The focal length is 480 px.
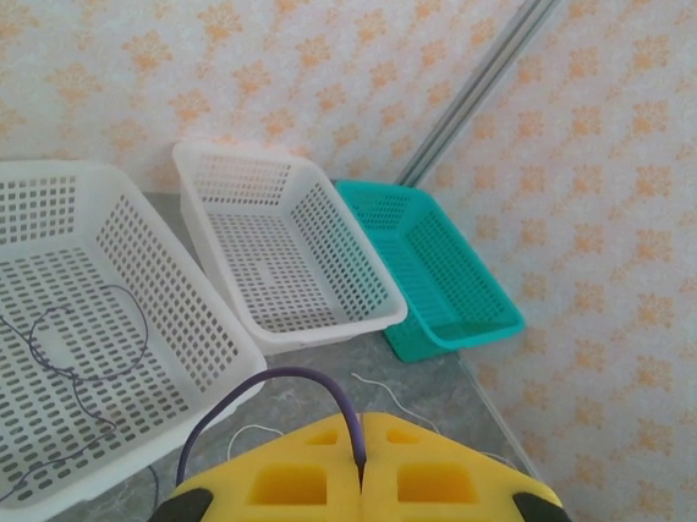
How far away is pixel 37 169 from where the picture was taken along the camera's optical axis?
0.525 metres

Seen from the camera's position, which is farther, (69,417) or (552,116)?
(552,116)

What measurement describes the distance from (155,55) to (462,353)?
68.9cm

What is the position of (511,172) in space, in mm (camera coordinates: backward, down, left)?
(-858, -158, -293)

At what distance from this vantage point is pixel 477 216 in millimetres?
914

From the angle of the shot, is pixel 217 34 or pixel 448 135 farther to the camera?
pixel 448 135

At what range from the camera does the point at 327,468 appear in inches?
2.81

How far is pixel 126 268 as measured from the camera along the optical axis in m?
0.586

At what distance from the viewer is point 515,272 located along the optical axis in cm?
85.9

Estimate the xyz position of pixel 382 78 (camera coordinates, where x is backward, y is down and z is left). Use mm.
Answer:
(-784, -298, -55)

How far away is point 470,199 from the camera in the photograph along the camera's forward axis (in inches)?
36.39

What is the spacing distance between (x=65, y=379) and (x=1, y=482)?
0.104 m

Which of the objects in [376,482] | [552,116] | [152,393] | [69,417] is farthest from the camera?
[552,116]

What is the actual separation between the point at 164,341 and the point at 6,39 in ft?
1.179

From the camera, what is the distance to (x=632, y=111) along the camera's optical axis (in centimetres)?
70.6

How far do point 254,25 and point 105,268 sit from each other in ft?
1.181

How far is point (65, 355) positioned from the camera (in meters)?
0.505

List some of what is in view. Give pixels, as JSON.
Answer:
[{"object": "purple cable", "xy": [285, 372]}]
